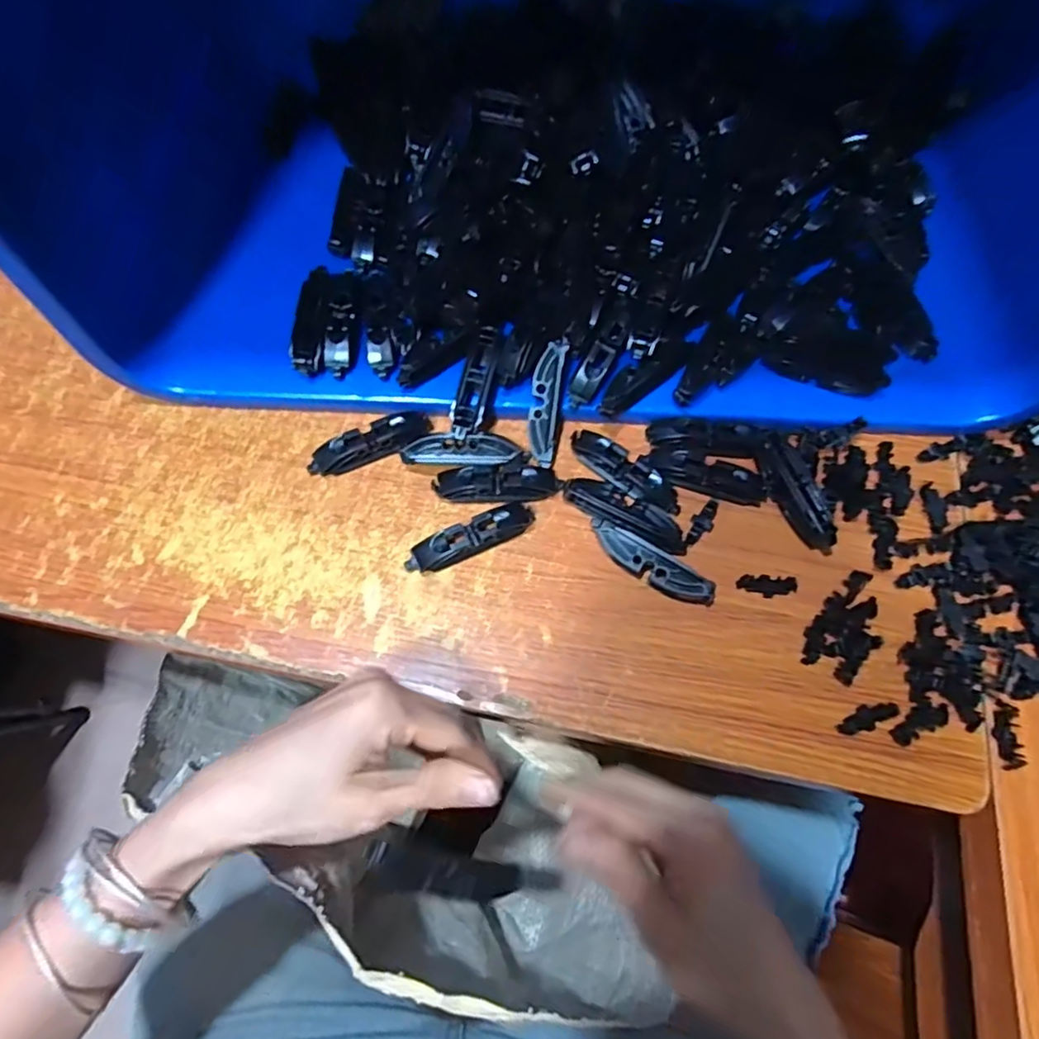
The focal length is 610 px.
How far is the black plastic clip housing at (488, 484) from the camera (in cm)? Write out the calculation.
Edges: (431, 485), (559, 481)
Real span ≈ 8.1 cm
Span in pixels = sqrt((559 - 431)^2 + (485 - 481)^2) = 128 px
Depth = focal length * real span / span in pixels = 610 * 8.1 / 128 = 38.6 cm
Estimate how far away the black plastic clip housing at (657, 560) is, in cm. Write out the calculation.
Edges: (594, 533), (714, 600)
Real span ≈ 8.3 cm
Span in pixels = sqrt((714 - 594)^2 + (600 - 533)^2) = 137 px
Depth = focal length * real span / span in pixels = 610 * 8.3 / 137 = 37.0 cm
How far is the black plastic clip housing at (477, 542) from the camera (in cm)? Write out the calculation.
Edges: (404, 566), (531, 511)
Real span ≈ 8.5 cm
Span in pixels = sqrt((531 - 404)^2 + (566 - 511)^2) = 138 px
Depth = focal length * real span / span in pixels = 610 * 8.5 / 138 = 37.6 cm
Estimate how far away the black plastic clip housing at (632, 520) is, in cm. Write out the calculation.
Edges: (565, 483), (683, 543)
Real span ≈ 8.3 cm
Span in pixels = sqrt((683 - 565)^2 + (543 - 483)^2) = 132 px
Depth = focal length * real span / span in pixels = 610 * 8.3 / 132 = 38.4 cm
